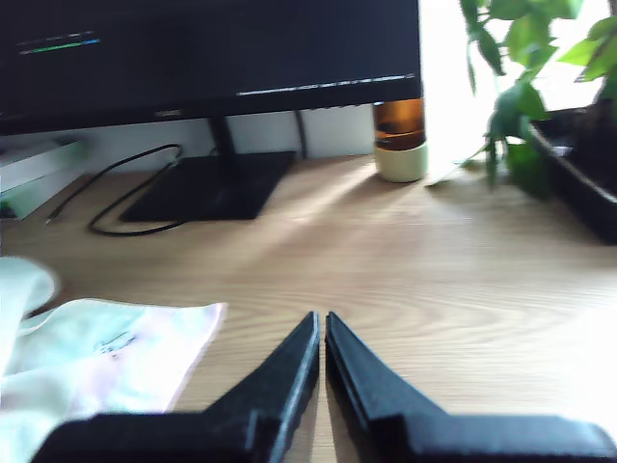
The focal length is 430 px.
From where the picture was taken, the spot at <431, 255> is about 37.3 centimetres away.
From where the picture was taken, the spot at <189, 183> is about 57.3 centimetres away.
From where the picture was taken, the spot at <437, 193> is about 46.4 centimetres away.
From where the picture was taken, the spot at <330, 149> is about 60.6 centimetres away.
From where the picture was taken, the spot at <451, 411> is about 24.6 centimetres away.
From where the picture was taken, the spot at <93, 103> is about 50.4 centimetres away.
